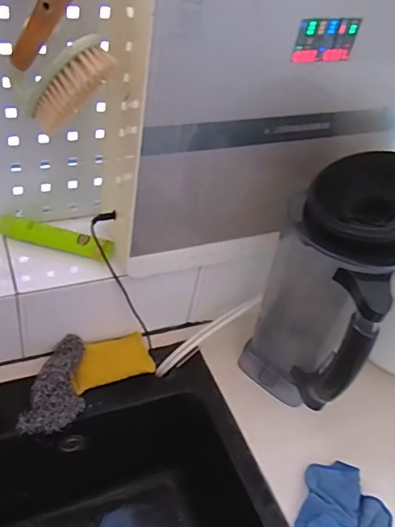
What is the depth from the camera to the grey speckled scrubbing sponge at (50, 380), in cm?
65.1
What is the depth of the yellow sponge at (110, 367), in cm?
70.9
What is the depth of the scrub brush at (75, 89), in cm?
50.2
